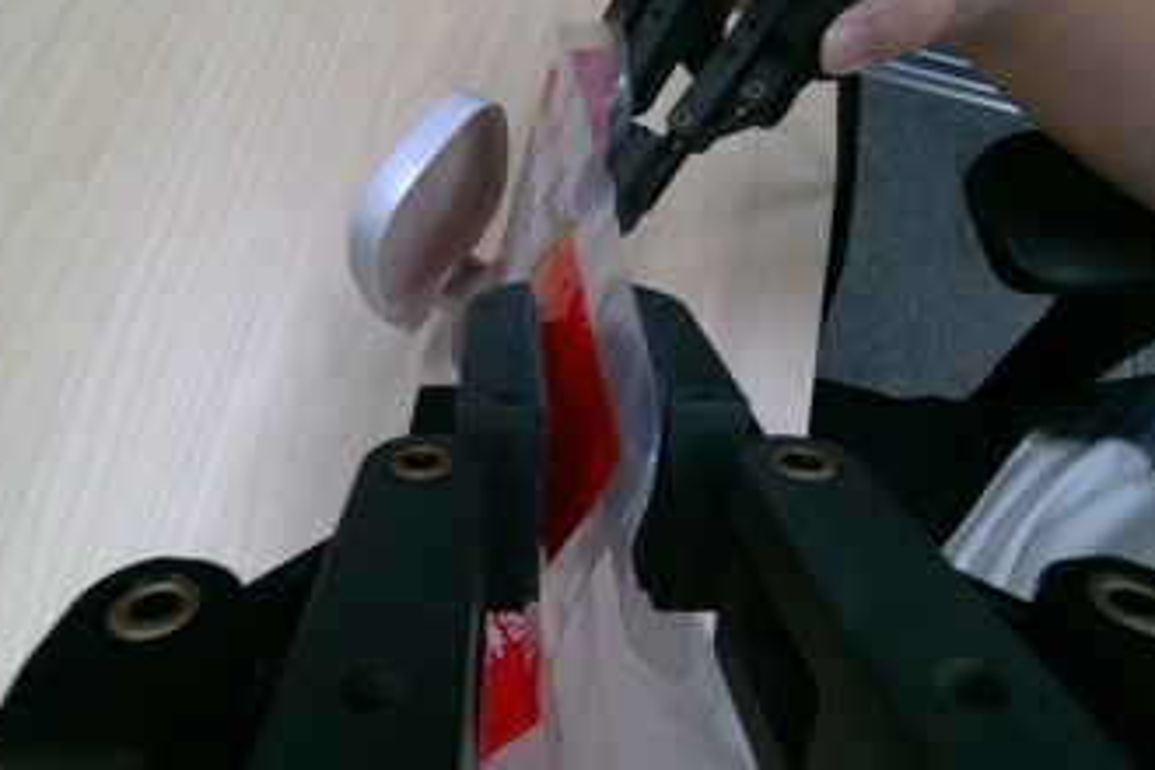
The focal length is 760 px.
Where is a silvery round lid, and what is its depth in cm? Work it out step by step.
Position in the image: (428, 204)
Edges: (391, 321), (464, 91)
Size in pixels = √((464 - 391)² + (321 - 91)²) = 241 px
Actual size ≈ 8.0 cm
Distance from the camera = focal length · actual size / size in pixels = 760 · 8.0 / 241 = 25.2 cm
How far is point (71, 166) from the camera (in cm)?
42.0
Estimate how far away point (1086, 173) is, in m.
0.38
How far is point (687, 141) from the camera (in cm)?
25.2
